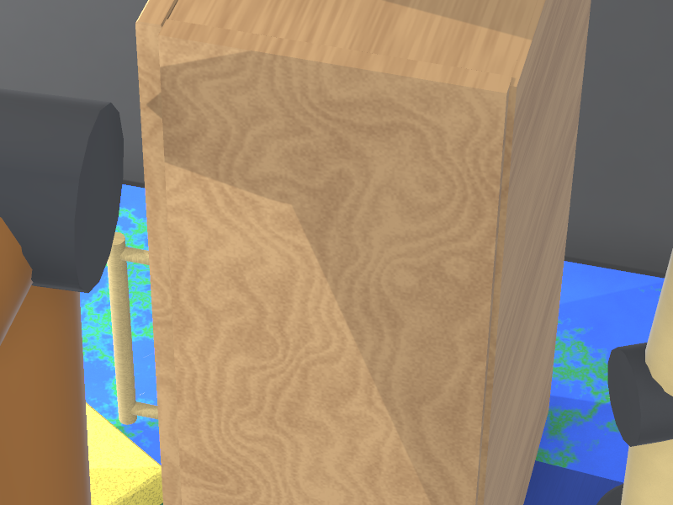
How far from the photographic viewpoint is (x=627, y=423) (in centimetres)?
142.3

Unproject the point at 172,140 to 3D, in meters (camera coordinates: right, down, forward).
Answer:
(-0.084, -0.057, 1.177)

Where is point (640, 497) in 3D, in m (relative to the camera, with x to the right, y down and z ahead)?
(0.194, 0.156, 1.469)

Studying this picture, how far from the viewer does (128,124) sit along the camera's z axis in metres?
1.801

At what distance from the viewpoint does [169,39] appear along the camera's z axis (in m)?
1.134

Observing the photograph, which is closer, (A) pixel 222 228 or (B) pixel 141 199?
(A) pixel 222 228

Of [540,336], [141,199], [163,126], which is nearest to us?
[163,126]

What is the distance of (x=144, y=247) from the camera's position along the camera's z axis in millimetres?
1762

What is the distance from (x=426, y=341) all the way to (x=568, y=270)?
540 millimetres

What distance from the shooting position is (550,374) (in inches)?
62.85

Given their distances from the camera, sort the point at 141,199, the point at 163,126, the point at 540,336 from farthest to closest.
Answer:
the point at 141,199, the point at 540,336, the point at 163,126

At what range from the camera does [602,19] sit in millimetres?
1626

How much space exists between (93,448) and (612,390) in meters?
0.357

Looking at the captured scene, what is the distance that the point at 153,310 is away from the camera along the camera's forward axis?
1.273m

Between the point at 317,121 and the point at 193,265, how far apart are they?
131 millimetres

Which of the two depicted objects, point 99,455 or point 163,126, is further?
point 99,455

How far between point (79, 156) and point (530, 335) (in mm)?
400

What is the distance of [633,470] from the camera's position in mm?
1462

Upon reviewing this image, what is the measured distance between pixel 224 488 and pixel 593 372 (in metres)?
0.411

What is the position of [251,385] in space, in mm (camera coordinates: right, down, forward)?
(-47, 74, 1281)

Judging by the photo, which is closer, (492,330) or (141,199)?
(492,330)

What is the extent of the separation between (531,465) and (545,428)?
0.185 ft

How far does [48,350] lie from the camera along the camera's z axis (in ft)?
3.843
